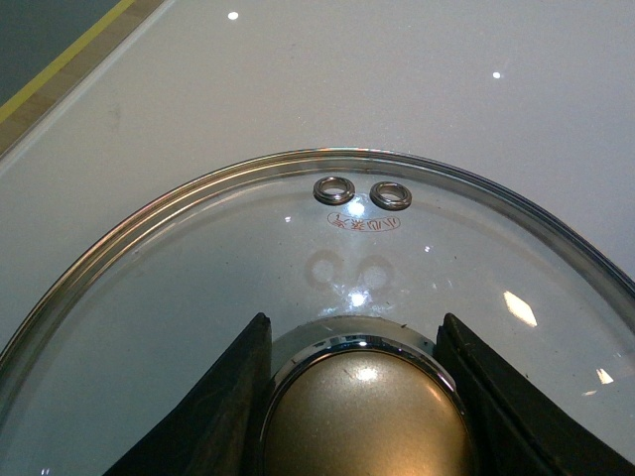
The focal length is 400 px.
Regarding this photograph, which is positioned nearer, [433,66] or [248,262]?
[248,262]

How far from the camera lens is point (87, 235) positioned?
174 millimetres

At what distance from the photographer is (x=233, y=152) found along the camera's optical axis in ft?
0.648

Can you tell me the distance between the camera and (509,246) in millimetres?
160

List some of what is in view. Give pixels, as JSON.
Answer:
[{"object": "glass lid", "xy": [197, 269]}]

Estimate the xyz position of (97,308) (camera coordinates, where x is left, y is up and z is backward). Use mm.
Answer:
(86, -26, -155)

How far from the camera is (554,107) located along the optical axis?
0.214 metres

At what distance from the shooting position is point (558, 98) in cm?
21.8

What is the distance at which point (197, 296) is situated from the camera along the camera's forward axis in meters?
0.160

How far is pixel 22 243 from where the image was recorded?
17.3 cm

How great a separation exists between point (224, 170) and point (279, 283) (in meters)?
0.053

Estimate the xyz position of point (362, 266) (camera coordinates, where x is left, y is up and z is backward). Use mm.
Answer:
(-19, -9, -161)

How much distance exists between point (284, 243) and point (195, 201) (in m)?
0.041

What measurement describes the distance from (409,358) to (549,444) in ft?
0.089

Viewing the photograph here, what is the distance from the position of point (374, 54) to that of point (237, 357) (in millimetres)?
218

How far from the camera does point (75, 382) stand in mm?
143

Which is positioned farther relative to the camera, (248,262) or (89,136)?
(89,136)

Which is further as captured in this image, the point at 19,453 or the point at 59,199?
the point at 59,199
